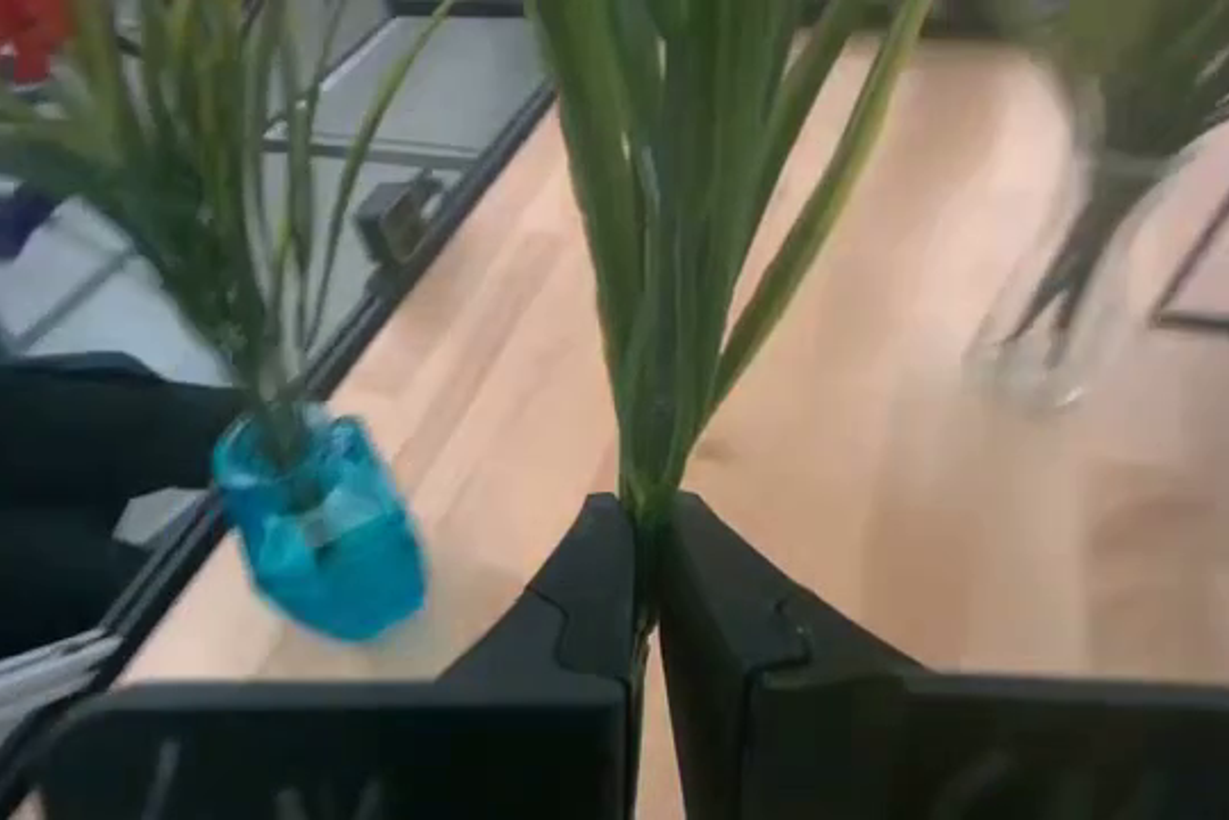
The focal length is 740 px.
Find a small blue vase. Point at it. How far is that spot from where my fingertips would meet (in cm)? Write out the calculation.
Where the fingertips would meet: pixel (627, 531), depth ≈ 10.9 cm
Small blue vase: pixel (335, 556), depth ≈ 30.2 cm
Ahead = object depth - fingertip depth = 30.2 - 10.9 = 19.3 cm
Right of the fingertips ≈ -10.1 cm
Down from the fingertips ≈ 4.4 cm
Total distance = sqrt(ahead^2 + right^2 + down^2) = sqrt(19.3^2 + (-10.1)^2 + 4.4^2) = 22.2 cm
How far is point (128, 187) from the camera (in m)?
0.213
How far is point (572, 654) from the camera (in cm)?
6.1
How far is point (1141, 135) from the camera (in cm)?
28.9
